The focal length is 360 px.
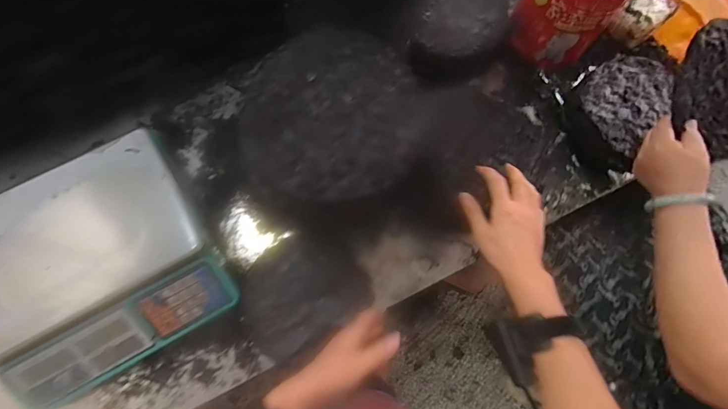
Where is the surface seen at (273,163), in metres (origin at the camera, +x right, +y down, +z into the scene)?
(-0.097, -0.044, 0.377)

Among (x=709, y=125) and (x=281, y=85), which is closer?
(x=281, y=85)

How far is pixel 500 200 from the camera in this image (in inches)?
17.36

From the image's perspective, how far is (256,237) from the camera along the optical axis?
2.046ft

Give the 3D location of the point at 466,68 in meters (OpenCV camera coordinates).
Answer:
(0.185, -0.248, 0.670)

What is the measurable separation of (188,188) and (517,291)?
0.562 m

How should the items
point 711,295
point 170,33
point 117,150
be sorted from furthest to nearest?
1. point 170,33
2. point 117,150
3. point 711,295

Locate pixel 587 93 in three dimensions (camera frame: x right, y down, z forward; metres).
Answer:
(0.390, -0.195, 0.657)

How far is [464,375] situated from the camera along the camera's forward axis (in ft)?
3.903

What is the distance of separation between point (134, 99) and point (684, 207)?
0.881 meters

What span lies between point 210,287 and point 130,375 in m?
0.191

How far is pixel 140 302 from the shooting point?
50.2 centimetres

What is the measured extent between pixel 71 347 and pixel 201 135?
395mm

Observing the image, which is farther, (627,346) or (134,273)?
(627,346)

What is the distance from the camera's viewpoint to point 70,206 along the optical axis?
0.507 m

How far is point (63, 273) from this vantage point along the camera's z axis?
1.609ft

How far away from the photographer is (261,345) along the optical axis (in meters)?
0.567

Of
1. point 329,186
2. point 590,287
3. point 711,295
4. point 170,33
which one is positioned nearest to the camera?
point 329,186

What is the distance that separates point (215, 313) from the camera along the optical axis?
54.8cm

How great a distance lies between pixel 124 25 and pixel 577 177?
0.840 m

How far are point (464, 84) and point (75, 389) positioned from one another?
32.53 inches

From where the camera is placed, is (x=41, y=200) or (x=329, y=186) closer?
(x=329, y=186)

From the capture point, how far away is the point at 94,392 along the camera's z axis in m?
0.529
